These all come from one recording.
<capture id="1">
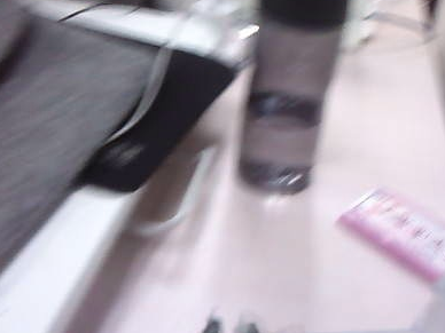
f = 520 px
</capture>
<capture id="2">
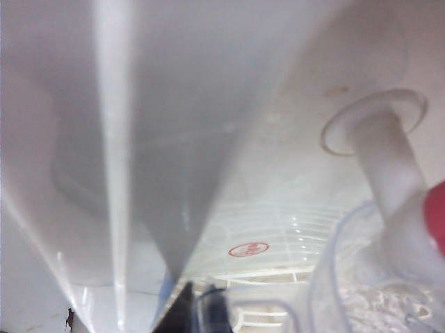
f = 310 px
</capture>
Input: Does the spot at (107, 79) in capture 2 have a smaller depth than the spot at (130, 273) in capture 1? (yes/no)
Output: yes
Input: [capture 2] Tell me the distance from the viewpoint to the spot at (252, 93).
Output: 0.088 m
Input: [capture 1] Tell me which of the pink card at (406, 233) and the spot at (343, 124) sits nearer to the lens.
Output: the pink card at (406, 233)
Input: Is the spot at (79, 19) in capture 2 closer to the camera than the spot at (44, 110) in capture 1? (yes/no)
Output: yes
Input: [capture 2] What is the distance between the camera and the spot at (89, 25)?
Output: 0.069 m
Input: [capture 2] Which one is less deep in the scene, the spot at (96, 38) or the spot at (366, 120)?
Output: the spot at (96, 38)
